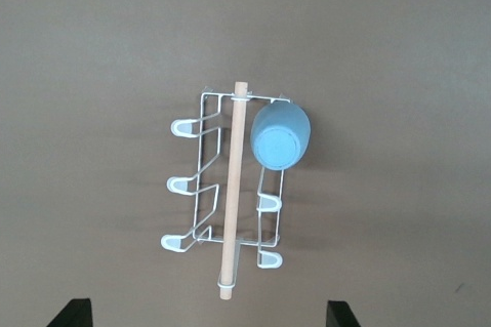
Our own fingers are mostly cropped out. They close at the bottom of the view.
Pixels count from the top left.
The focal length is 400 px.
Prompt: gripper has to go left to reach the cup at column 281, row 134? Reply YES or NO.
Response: NO

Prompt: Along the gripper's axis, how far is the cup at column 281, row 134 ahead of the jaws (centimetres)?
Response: The cup at column 281, row 134: 28.4 cm.

